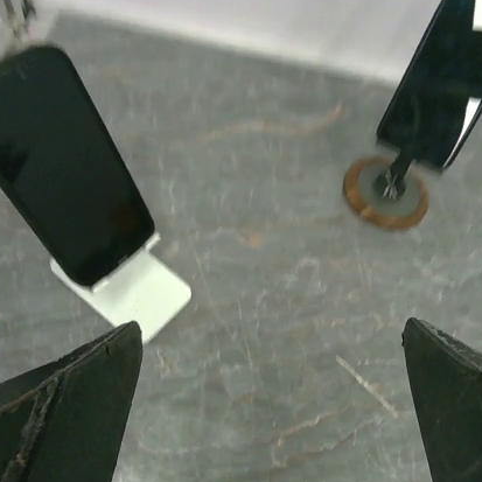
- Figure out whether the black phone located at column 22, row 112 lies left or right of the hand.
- With respect to the fingers, the black phone located at column 22, row 112 is located on the left.
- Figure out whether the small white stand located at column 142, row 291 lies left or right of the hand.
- With respect to the fingers, the small white stand is located on the left.
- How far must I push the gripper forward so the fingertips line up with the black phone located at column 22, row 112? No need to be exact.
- The fingertips would draw even with the black phone located at column 22, row 112 after a forward move of 154 mm.
